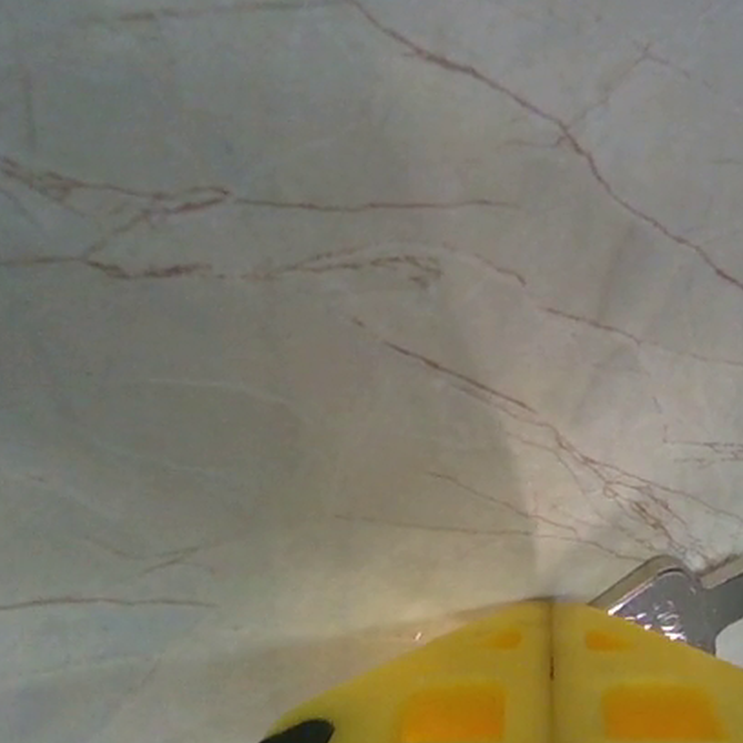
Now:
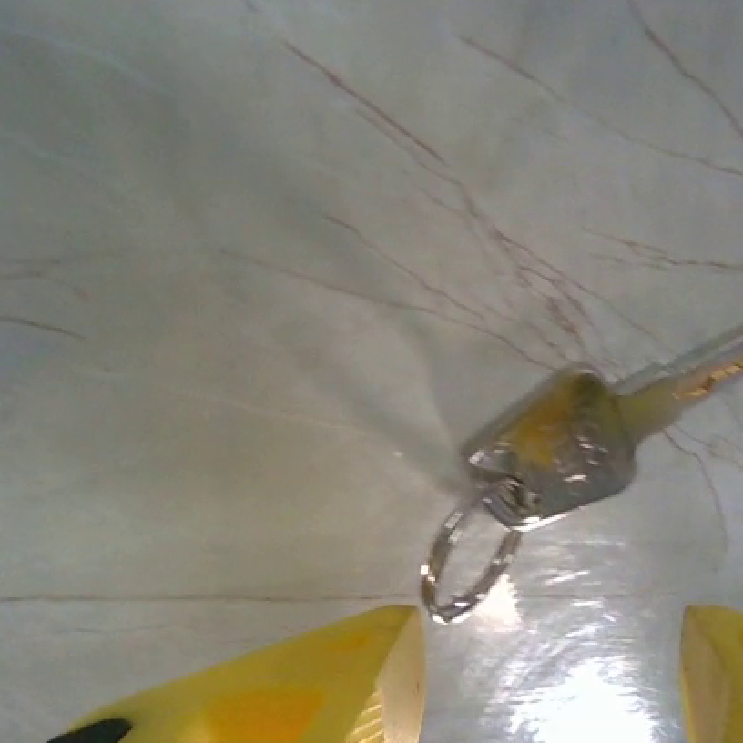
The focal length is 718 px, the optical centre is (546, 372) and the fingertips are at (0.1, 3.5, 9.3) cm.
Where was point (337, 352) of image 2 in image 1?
[439, 579]
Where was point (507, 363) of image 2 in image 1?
[597, 562]
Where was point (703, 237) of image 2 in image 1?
out of view
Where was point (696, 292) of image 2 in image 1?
out of view
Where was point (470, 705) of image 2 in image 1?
out of view
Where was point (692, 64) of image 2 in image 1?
out of view
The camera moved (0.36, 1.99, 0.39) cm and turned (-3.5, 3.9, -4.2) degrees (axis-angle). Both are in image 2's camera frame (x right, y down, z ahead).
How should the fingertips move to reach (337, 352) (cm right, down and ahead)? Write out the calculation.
Match in image 1: (439, 579)
Lens distortion: small
Without the rotation = (439, 579) rotated by (3.5, -3.9, 4.2) degrees = (377, 525)
Parallax in y = 525 - 352 = 173 px
Pixels from centre = 525 - 372 = 153 px
Depth = (focal length * move down - pixels from centre * move ahead) / parallax = (718 * 1.99 - 153 * 0.39) / 173 = (1428.82 - 59.67) / 173 = 1369.15 / 173 = 7.9 cm
Right of the camera = (x - centre x) * depth / focal length = (337 - 546) * 7.9 / 718 = -2.3 cm
Down from the camera = (y - centre y) * depth / focal length = (352 - 372) * 7.9 / 718 = -0.2 cm
Offset = (right, down, depth) - fingertips = (-2.3, -0.2, 7.9) - (0.1, 3.5, 9.3) = (-2.4, -3.7, -1.4) cm
If I closed now, would that point be between the fingertips? no
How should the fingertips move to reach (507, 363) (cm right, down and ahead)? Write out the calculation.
Match in image 1: (597, 562)
Lens distortion: small
Without the rotation = (597, 562) rotated by (3.5, -3.9, 4.2) degrees = (535, 517)
Parallax in y = 517 - 363 = 154 px
Pixels from centre = 517 - 372 = 145 px
Depth = (focal length * move down - pixels from centre * move ahead) / parallax = (718 * 1.99 - 145 * 0.39) / 154 = (1428.82 - 56.55) / 154 = 1372.27 / 154 = 8.9 cm
Right of the camera = (x - centre x) * depth / focal length = (507 - 546) * 8.9 / 718 = -0.5 cm
Down from the camera = (y - centre y) * depth / focal length = (363 - 372) * 8.9 / 718 = -0.1 cm
Offset = (right, down, depth) - fingertips = (-0.5, -0.1, 8.9) - (0.1, 3.5, 9.3) = (-0.6, -3.6, -0.4) cm
If I closed now, would that point be between the fingertips? no
